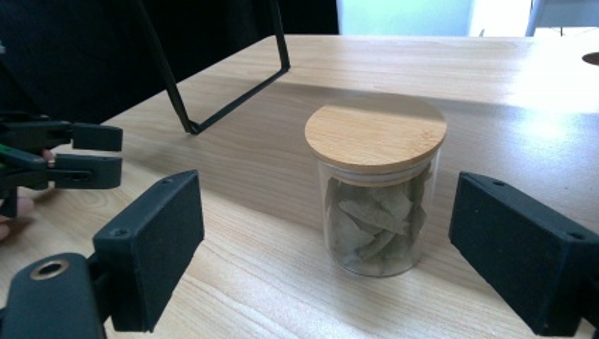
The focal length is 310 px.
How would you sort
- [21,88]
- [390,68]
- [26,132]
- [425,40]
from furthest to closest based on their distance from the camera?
1. [21,88]
2. [425,40]
3. [390,68]
4. [26,132]

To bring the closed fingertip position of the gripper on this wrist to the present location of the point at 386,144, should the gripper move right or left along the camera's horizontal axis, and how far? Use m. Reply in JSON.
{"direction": "right", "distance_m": 0.030}

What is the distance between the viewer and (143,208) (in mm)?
72

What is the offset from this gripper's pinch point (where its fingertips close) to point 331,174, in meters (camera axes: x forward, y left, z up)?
(0.033, -0.007, 0.004)

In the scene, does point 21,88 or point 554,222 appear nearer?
point 554,222

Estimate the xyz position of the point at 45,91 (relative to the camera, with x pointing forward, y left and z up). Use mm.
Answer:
(955, 791, 244)

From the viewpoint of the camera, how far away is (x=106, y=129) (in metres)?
0.287

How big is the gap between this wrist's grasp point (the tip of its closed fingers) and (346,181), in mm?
32

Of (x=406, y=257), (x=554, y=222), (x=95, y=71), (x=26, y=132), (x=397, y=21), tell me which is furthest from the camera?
(x=397, y=21)

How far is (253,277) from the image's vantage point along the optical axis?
19.1cm

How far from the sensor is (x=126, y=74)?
3.711 feet

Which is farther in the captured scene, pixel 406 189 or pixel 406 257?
pixel 406 257

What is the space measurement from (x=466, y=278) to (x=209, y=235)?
16.9 centimetres

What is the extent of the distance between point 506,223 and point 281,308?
5.23 inches

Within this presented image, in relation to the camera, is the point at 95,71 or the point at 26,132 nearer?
the point at 26,132

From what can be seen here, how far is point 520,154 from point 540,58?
22.1 cm

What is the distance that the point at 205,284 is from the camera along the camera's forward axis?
193 mm

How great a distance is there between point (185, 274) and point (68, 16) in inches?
44.47

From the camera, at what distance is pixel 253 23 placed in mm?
1569

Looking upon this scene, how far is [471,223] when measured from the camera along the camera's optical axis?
8.7 centimetres

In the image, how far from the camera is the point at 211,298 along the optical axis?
0.604ft

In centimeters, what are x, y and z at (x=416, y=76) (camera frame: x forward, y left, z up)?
(38.7, -14.9, 11.6)

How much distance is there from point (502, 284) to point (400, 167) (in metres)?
0.061

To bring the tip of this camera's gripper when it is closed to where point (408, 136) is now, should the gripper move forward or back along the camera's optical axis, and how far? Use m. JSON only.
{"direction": "forward", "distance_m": 0.027}

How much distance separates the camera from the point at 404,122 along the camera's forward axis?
14.9 centimetres

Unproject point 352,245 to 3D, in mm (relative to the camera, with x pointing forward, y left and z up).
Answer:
(171, -30, -42)

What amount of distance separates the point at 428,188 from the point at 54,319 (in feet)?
0.487
